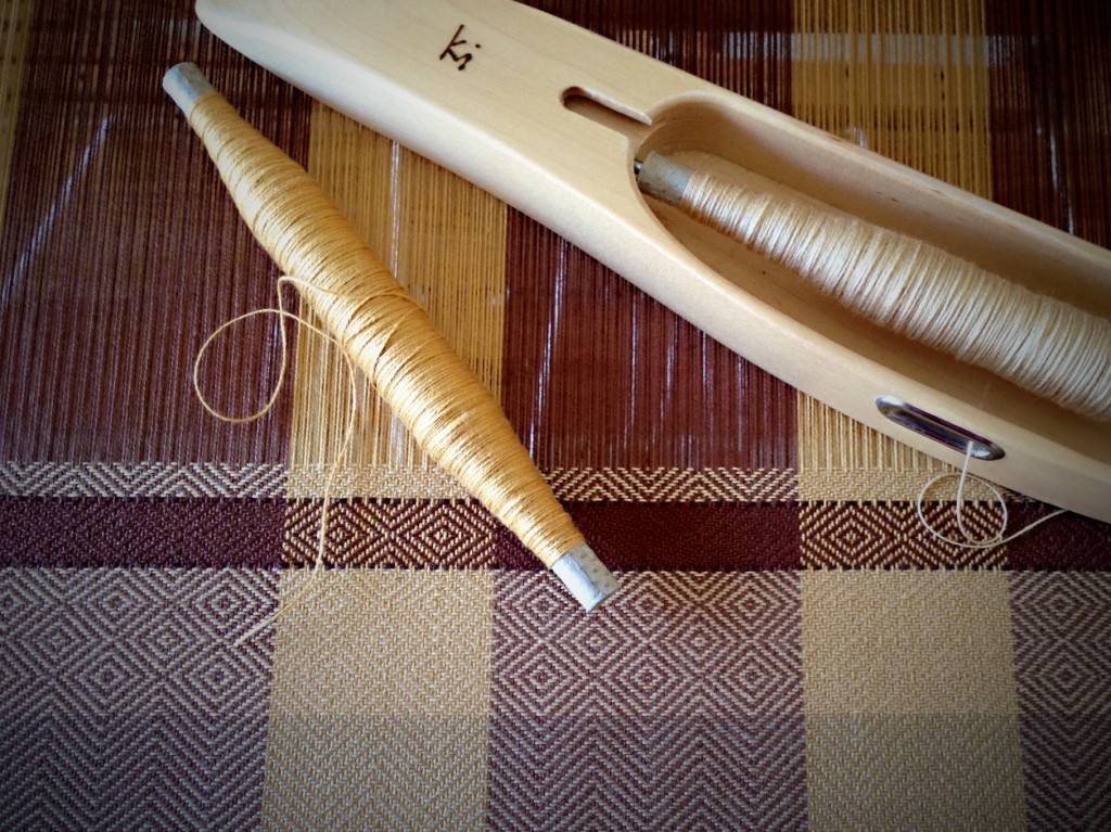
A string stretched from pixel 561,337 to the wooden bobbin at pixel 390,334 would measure 3.6 cm.
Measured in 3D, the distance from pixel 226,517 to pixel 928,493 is 13.7 cm.
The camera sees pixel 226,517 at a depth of 21.6 cm.
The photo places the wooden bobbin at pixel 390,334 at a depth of 20.5 cm.
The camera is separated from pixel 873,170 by 20.7 cm.
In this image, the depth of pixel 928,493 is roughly 21.7 cm.
